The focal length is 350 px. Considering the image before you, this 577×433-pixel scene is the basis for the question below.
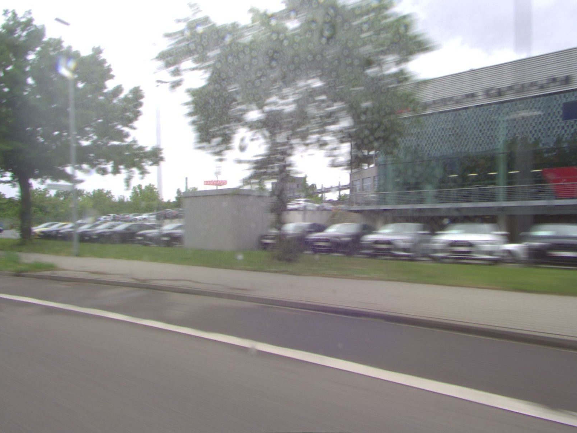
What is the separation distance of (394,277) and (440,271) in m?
1.09

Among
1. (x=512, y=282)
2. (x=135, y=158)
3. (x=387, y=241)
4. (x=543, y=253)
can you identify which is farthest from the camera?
(x=135, y=158)

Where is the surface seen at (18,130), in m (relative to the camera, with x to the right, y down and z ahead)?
(-14.34, -4.37, 19.64)

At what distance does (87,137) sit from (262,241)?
17.8m

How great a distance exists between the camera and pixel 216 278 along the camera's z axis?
9373 mm

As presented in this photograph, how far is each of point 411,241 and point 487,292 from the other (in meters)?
5.34

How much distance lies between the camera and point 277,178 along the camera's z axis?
11.6m

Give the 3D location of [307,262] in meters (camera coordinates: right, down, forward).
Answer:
(0.61, 1.38, 10.88)

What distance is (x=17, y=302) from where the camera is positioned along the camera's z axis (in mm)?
7376

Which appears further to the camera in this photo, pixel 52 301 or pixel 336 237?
pixel 336 237

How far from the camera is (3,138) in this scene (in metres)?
20.3

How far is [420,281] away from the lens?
7.82 m

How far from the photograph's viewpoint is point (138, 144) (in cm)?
2798

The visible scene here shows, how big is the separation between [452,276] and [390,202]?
1915 cm

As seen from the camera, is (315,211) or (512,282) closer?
(512,282)

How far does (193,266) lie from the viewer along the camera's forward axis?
39.3ft

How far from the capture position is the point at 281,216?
11.4 m

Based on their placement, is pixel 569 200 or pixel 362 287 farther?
pixel 569 200

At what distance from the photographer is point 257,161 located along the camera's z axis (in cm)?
1156

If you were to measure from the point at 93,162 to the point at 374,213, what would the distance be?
21034 millimetres

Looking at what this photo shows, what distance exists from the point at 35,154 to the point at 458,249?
2112 centimetres

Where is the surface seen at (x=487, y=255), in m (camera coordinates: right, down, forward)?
(6.03, 1.14, 10.42)

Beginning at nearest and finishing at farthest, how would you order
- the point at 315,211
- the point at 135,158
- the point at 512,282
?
1. the point at 512,282
2. the point at 135,158
3. the point at 315,211
